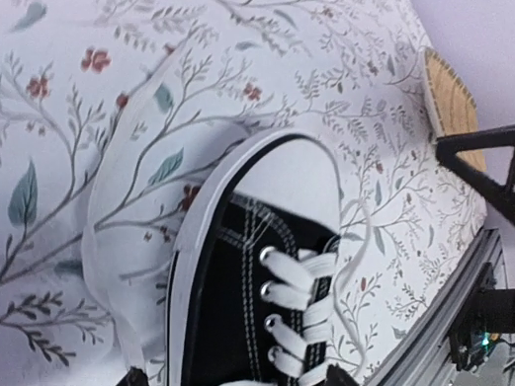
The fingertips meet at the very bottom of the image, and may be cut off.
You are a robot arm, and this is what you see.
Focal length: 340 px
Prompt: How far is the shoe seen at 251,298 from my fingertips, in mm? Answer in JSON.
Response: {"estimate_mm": 60}

